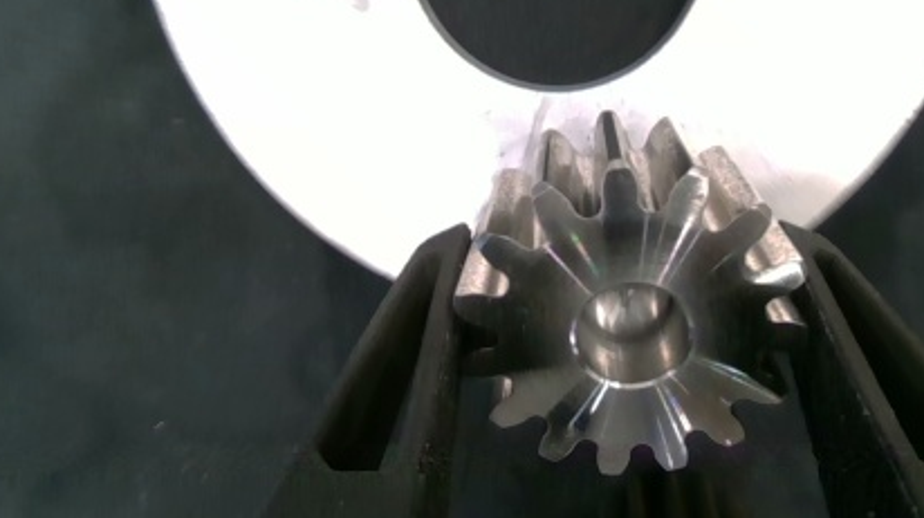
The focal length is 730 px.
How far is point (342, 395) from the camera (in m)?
0.085
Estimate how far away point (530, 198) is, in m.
0.102
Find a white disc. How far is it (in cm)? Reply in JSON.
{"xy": [366, 122], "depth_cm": 13.4}
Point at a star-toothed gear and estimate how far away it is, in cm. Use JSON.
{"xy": [635, 270], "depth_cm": 9.8}
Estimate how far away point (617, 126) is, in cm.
11.8
